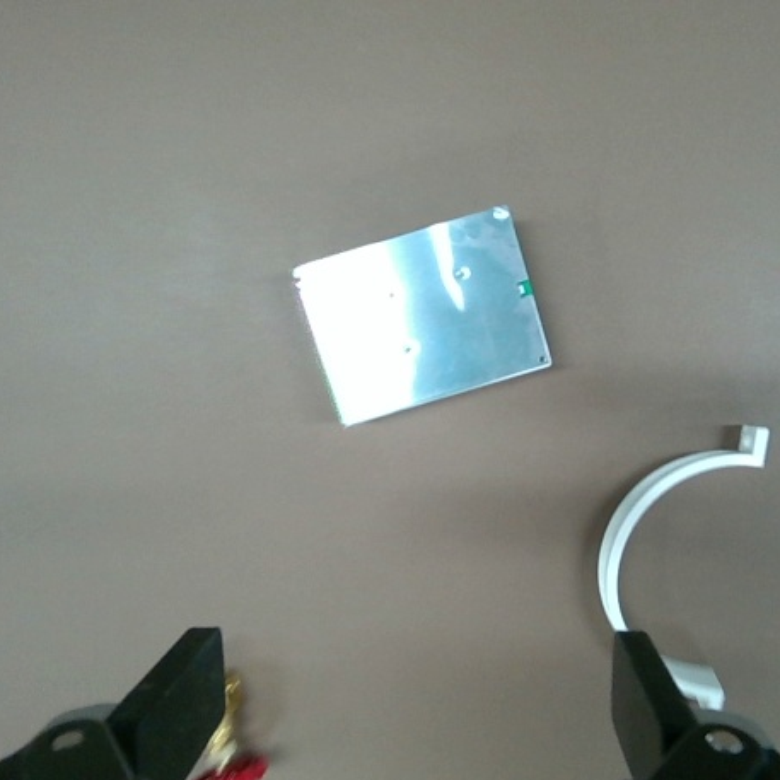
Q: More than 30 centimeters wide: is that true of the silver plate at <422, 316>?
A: no
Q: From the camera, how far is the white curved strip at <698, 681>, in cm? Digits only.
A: 44.1
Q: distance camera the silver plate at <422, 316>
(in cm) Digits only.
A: 39.2
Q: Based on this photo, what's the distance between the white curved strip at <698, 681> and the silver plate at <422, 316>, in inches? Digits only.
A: 11.9
